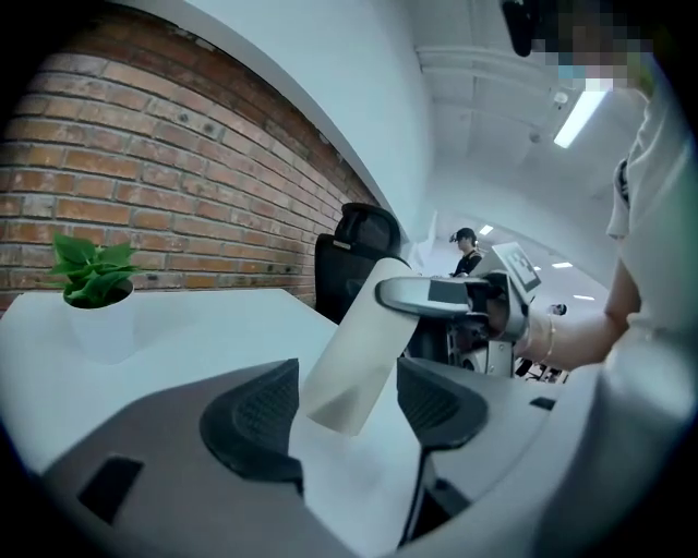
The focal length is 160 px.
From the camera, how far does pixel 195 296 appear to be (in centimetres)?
33.9

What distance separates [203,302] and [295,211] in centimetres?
54.7

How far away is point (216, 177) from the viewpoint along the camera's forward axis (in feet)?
1.277

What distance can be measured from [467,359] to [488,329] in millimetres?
34

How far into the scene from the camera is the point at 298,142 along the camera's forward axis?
0.566m

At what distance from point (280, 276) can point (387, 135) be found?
1089 mm

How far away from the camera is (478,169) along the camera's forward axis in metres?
1.952

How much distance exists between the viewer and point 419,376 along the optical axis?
2.75 inches

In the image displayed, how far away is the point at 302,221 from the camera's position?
0.780m

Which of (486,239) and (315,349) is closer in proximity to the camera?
(315,349)

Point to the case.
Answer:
(365, 326)

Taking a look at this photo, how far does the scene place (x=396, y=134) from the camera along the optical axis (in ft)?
3.054

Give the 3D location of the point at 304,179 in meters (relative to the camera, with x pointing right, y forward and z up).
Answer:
(-0.207, 0.687, 0.462)

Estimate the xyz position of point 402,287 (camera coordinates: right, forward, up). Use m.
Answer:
(0.045, 0.134, -0.008)

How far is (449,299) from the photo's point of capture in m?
0.121

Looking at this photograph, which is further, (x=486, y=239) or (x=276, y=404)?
(x=486, y=239)

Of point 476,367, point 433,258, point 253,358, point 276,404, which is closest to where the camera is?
point 276,404

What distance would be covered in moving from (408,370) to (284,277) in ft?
2.689
